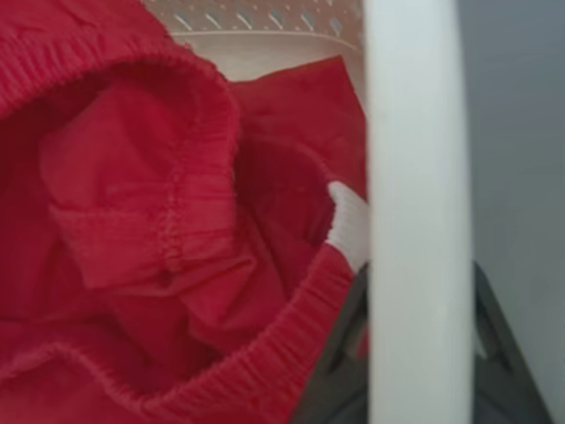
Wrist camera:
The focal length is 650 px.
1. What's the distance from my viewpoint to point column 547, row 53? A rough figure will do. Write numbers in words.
Two hundred twenty-seven millimetres.
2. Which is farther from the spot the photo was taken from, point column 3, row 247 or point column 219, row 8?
Point column 219, row 8.
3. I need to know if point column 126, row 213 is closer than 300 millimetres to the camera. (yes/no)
Yes.
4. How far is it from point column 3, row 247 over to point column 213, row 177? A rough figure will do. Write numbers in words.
Fifty-six millimetres.
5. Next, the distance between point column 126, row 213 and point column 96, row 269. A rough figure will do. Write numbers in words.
Fifteen millimetres.
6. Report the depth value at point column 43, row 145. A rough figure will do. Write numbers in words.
One hundred fifty-five millimetres.
